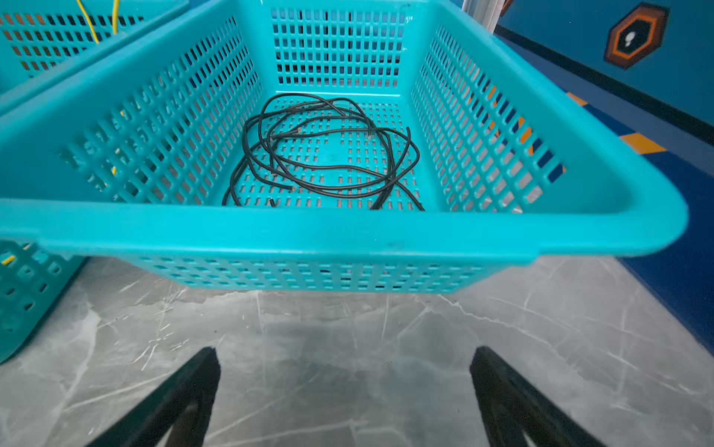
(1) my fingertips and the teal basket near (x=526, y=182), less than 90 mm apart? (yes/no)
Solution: No
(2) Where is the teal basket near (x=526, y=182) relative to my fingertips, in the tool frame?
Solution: 102 mm right; 40 mm up; 78 mm forward
